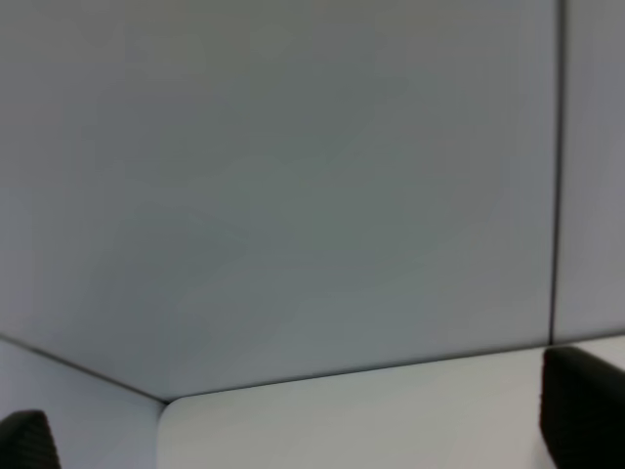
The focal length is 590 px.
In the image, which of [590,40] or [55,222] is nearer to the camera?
[590,40]

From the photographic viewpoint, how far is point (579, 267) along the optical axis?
0.447 m

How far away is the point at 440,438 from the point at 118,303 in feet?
0.991

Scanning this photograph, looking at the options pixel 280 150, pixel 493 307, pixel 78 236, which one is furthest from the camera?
pixel 493 307

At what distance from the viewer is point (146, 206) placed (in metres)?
0.369

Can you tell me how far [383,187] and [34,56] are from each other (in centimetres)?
19.9

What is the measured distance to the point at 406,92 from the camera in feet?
0.991

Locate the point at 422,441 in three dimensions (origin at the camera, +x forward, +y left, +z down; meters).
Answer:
(0.536, -0.099, 0.188)

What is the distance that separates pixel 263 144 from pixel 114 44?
9.2 centimetres

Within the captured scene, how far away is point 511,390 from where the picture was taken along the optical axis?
0.535m

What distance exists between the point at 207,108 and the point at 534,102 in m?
0.169

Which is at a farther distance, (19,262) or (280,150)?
(19,262)

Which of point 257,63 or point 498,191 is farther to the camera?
point 498,191

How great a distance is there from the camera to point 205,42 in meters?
0.273

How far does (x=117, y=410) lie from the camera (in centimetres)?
60.0

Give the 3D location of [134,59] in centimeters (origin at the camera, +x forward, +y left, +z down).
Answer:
(27.9, 8.2, -8.0)

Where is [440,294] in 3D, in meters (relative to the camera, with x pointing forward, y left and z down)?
(0.475, -0.103, 0.051)

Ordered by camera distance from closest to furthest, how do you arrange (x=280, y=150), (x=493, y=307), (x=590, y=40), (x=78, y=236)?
1. (x=590, y=40)
2. (x=280, y=150)
3. (x=78, y=236)
4. (x=493, y=307)

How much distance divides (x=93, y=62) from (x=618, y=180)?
12.01 inches

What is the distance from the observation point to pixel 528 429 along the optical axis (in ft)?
1.686

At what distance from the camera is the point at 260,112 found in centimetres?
30.9

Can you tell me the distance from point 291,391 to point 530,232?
30.3 cm

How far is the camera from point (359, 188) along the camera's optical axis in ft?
1.190
